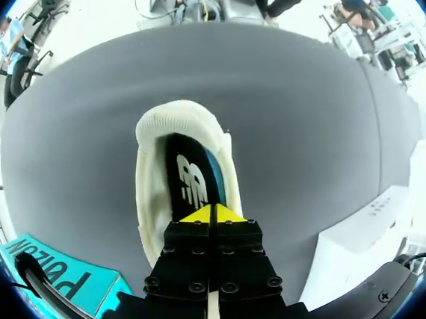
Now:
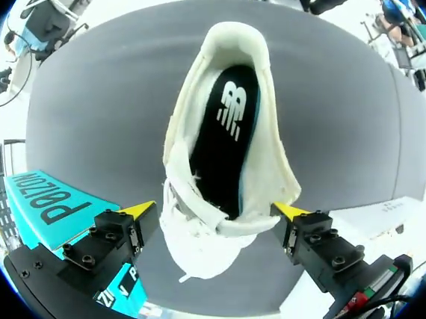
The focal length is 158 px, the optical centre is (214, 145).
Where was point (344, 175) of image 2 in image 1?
[327, 195]
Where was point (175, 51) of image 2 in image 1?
[133, 103]
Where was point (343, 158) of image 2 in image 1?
[324, 179]
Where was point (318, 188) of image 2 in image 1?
[302, 215]
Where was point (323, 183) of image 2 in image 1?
[307, 208]
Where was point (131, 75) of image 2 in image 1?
[92, 135]
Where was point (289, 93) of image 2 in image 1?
[262, 131]
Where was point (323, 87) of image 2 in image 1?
[296, 114]
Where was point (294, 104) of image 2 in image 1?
[269, 143]
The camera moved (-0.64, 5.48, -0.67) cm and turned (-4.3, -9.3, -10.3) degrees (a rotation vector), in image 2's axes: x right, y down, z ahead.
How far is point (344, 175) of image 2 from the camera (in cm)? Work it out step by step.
Match in image 1: (327, 195)
Lens distortion: too large to triangulate
Estimated depth ≈ 18.8 cm
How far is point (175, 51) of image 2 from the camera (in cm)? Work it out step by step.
Match in image 1: (133, 103)
Lens distortion: too large to triangulate
Estimated depth ≈ 20.6 cm
